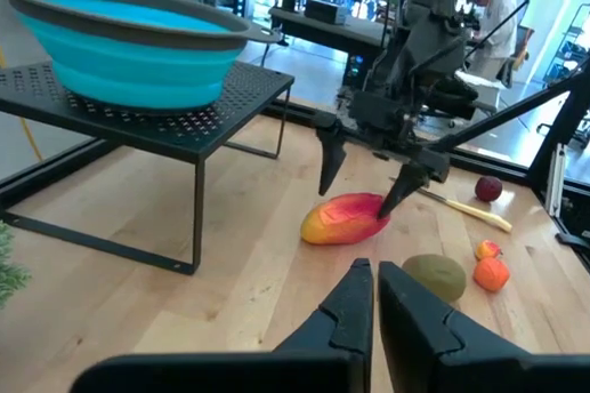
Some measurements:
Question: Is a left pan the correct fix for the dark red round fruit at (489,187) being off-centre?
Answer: No.

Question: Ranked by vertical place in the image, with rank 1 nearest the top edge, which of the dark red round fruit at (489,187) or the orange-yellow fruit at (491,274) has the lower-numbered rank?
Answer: The dark red round fruit.

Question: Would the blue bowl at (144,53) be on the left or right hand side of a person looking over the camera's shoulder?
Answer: Left.

